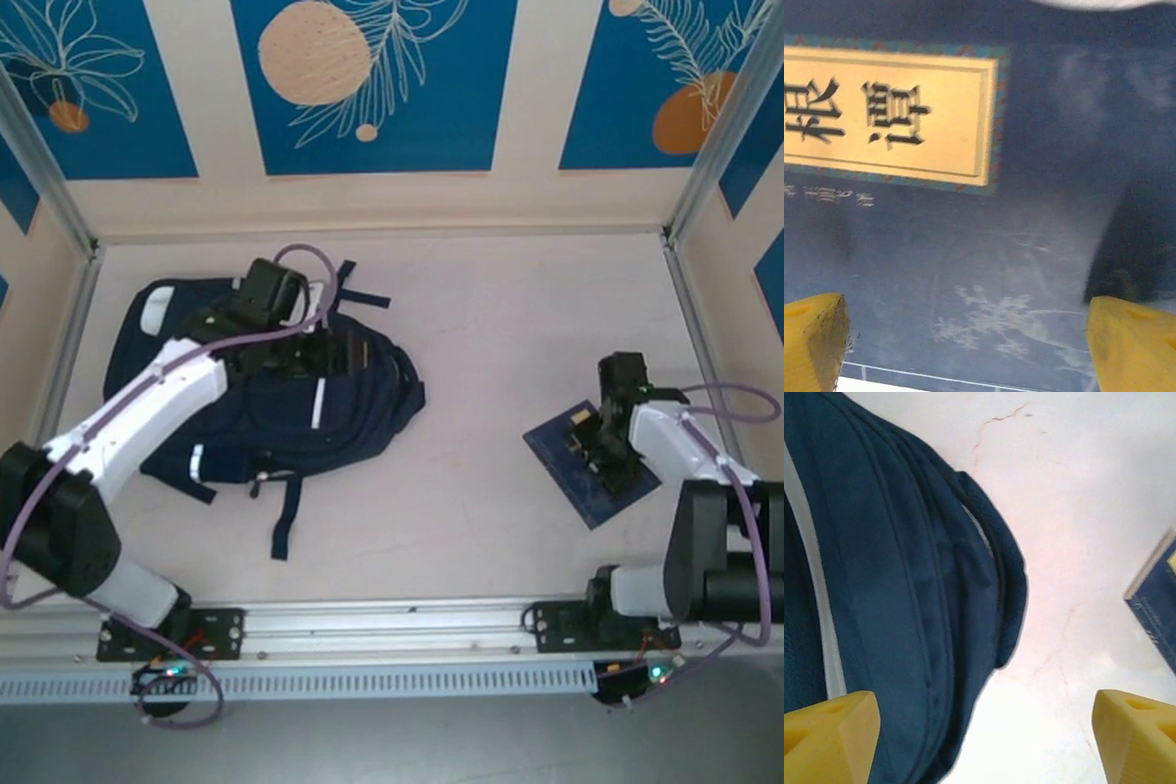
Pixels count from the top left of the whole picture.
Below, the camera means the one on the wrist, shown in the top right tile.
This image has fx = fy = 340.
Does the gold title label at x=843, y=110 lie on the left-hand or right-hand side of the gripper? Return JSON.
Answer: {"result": "left"}
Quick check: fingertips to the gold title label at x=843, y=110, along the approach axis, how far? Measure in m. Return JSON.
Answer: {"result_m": 0.011}
